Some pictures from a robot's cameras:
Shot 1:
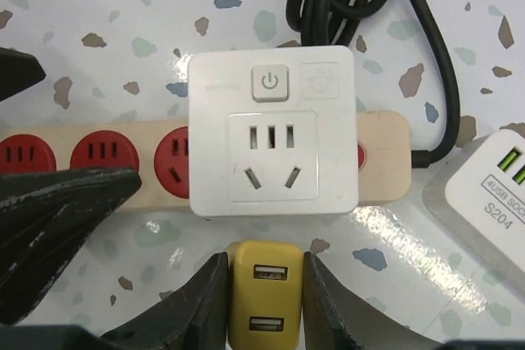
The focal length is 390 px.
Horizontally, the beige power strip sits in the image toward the right.
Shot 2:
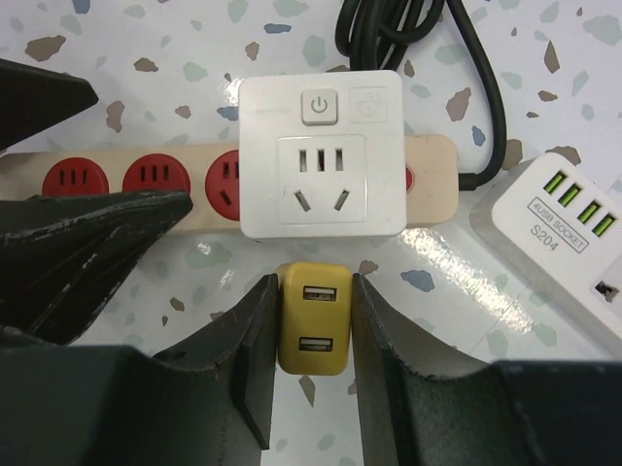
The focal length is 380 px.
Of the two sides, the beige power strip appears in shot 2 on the right.
